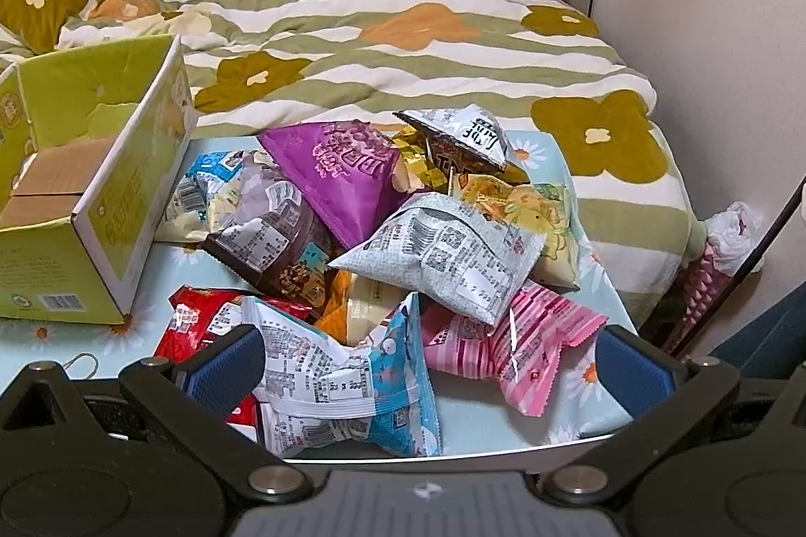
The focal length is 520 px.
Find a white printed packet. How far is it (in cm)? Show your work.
Pixel: (439, 248)
Edge pixels: (423, 292), (458, 200)
Size in the image = √((458 − 423)² + (292 − 200)²) = 98 px
Physical size ≈ 6.8 cm
Distance from the camera = focal length × physical size ÷ size in the image = 520 × 6.8 ÷ 98 = 36.1 cm
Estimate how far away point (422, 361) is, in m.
0.328
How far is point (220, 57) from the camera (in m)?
1.097
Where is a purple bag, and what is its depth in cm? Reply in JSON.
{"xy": [343, 163], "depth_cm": 41.0}
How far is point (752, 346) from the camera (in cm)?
48.6
